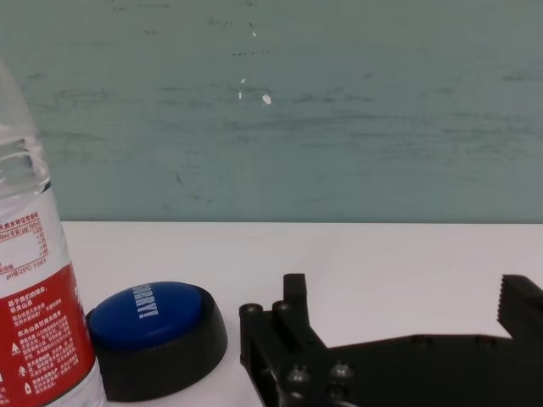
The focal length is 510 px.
[request] how much further back is the point at <154, 143> compared to the point at <258, 292>
Answer in a sentence.
[reply] Along the optical axis, the point at <154, 143> is offset behind the point at <258, 292> by 14.6 cm.
[request] Please compute the straight-line distance between the point at <161, 246> and the point at <258, 292>. Answer in a sentence.
[reply] Measured in 3D, the distance from the point at <161, 246> to the point at <258, 292> is 14.6 cm.
[request] Along the viewing direction, how far away is the point at <405, 134>? Answer in a sentence.
[reply] The distance between the camera and the point at <405, 134> comes out to 46.3 cm.
